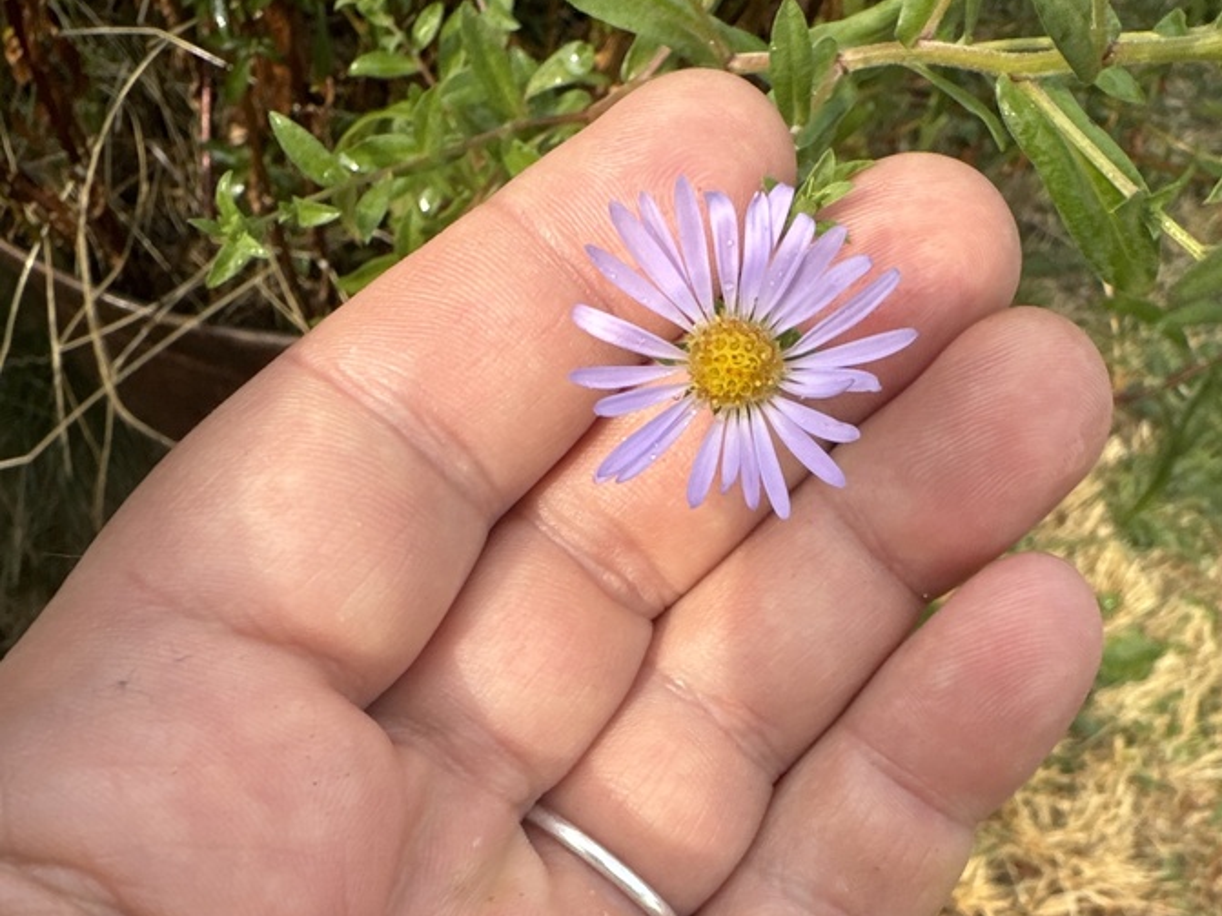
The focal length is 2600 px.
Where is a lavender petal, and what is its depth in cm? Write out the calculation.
Position in the image: (694, 244)
Edge pixels: (682, 179), (705, 314)
Size in pixels = sqrt((705 - 682)^2 + (314 - 179)^2) = 137 px
Actual size ≈ 1.3 cm
Depth = focal length * actual size / size in pixels = 2600 * 1.3 / 137 = 24.7 cm
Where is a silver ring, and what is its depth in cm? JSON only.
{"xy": [611, 871], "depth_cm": 27.2}
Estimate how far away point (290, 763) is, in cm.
24.4
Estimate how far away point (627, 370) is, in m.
0.257
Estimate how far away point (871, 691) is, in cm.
27.5
